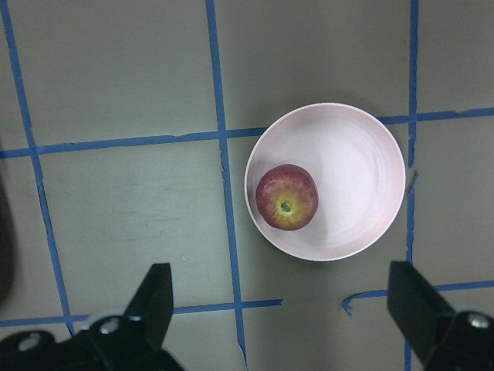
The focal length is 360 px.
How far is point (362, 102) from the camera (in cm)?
44.6
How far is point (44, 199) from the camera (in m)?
0.465
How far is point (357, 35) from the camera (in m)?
0.429
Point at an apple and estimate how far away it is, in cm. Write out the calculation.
Location: (286, 197)
Edge pixels: (272, 169), (301, 227)
Size in the image = √((301 − 272)² + (227 − 169)²) = 65 px
True size ≈ 7.3 cm
Depth = focal length × true size ÷ size in the image = 360 × 7.3 ÷ 65 = 40.4 cm
